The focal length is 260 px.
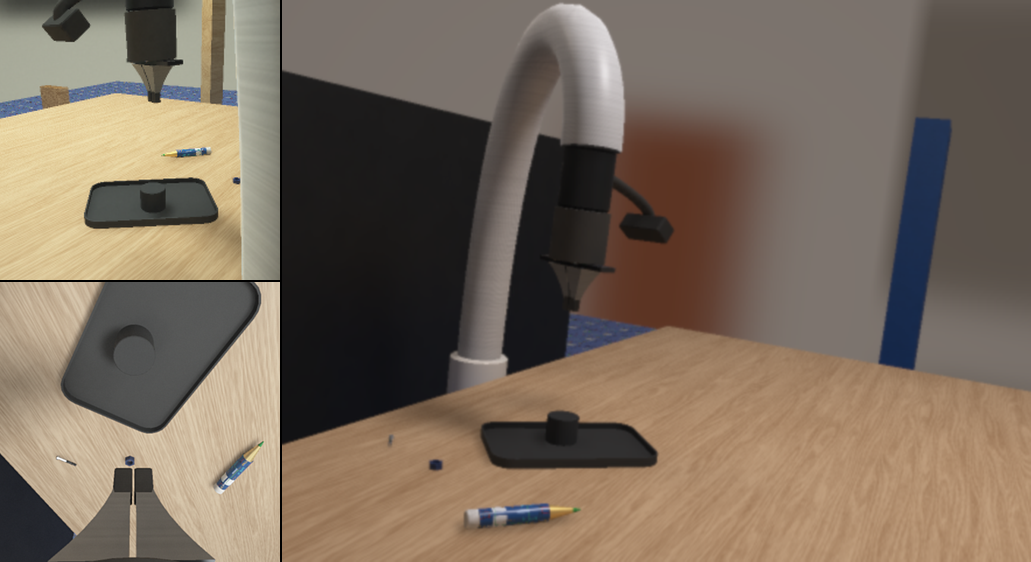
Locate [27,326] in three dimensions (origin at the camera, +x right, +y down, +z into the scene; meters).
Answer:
(-0.107, -0.091, 0.248)

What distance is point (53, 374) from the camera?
0.279 meters

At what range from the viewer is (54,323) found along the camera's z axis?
24.6cm

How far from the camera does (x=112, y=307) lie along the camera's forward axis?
235 millimetres

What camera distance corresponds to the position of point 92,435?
1.098ft

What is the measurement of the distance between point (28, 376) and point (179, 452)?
0.685 ft

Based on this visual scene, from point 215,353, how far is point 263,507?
0.306 m

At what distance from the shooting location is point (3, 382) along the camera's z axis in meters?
0.285

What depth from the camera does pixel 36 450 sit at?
350 mm

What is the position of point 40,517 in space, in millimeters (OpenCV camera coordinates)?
(-314, 299, 833)

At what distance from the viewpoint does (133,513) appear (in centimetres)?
44.5

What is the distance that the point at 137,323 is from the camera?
24.3 cm

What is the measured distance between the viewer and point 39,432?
12.99 inches

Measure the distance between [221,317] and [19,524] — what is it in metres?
0.752

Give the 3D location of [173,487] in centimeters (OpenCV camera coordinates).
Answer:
(5.2, 10.0, 40.2)
